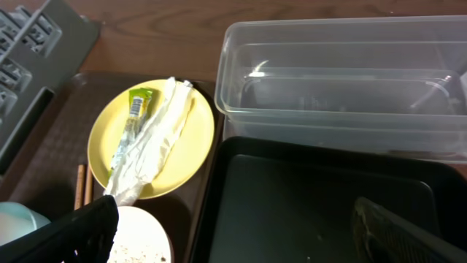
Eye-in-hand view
**Question:** Which way should the gripper move sideways to get away from the plate at (192, 146), left or right?
**Answer:** right

**Question:** Based on the image, should the gripper go right or left to steer clear of the shallow black tray at (286, 187)?
**Answer:** left

**Question:** Within the camera frame, is the plate at (192, 146) situated up or down from the shallow black tray at (286, 187)?
**Answer:** up

